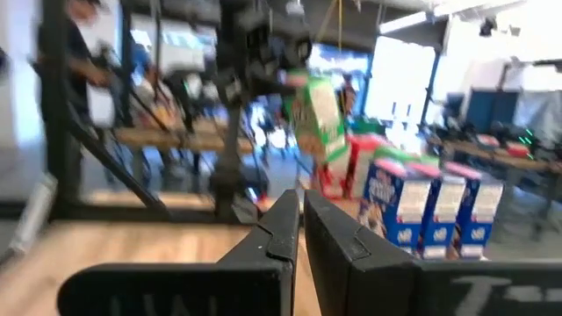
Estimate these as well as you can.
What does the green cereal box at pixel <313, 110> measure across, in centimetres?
7.0cm
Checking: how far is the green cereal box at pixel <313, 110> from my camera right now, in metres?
0.381m
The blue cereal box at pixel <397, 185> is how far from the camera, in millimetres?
333mm
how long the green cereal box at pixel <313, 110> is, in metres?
0.118m
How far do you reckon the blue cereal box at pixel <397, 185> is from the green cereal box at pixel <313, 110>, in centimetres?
14.2cm
